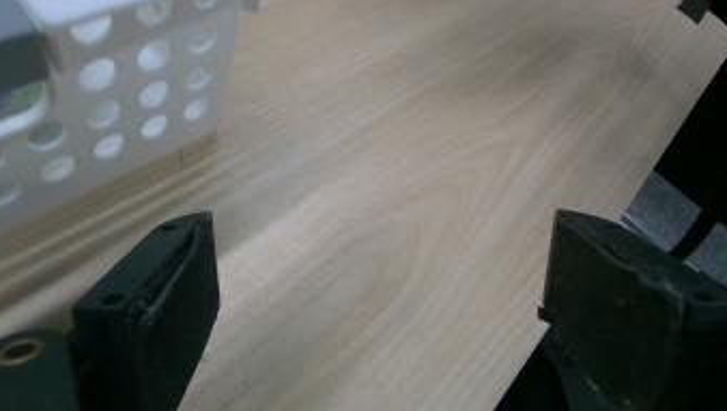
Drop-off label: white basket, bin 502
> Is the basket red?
No, it's white.
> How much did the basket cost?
Can't tell from the photo.
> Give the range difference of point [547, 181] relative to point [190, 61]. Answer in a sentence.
The range offset of point [547, 181] beyond point [190, 61] is 98 mm.
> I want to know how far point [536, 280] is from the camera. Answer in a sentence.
The camera sees point [536, 280] at a depth of 193 mm.
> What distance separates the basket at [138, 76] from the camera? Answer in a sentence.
The distance from the camera to the basket at [138, 76] is 119 mm.
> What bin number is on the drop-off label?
The label gives bin 502.
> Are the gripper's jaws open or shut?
The gripper's jaws are open.
